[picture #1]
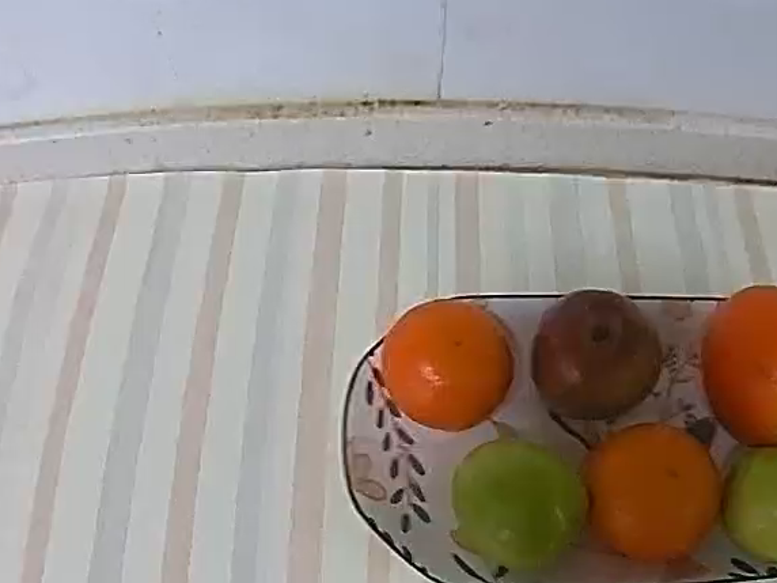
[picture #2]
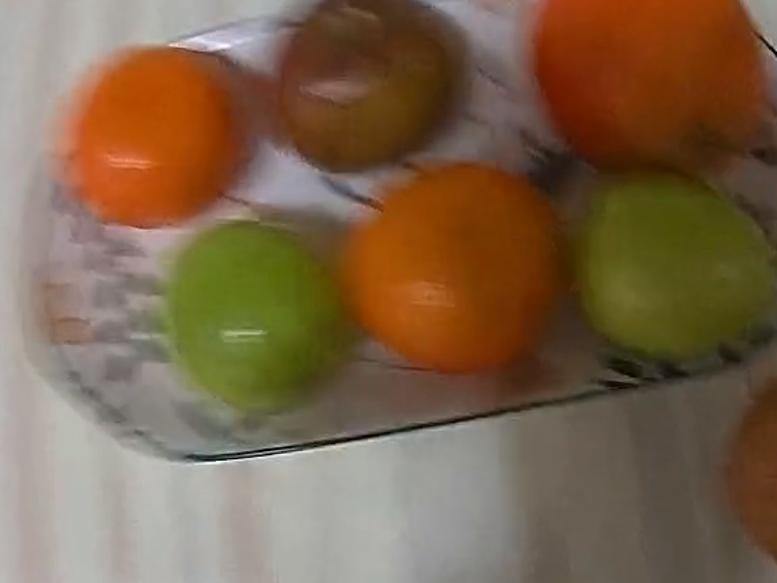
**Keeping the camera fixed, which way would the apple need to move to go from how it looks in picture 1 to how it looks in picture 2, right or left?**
Left.

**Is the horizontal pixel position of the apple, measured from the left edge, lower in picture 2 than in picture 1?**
Yes.

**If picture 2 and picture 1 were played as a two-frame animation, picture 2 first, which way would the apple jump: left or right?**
Right.

